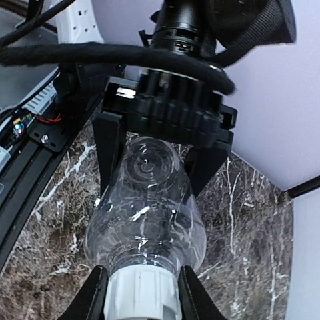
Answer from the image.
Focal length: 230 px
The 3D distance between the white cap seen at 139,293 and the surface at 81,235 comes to 29.8 cm.
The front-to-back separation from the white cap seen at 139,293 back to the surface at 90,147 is 33.8 cm.
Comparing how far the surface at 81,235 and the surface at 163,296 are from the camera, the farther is the surface at 81,235.
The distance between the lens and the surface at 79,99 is 35.5 cm.
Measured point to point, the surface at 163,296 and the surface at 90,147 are 36.9 cm apart.
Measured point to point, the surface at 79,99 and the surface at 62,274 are 28.2 cm apart.
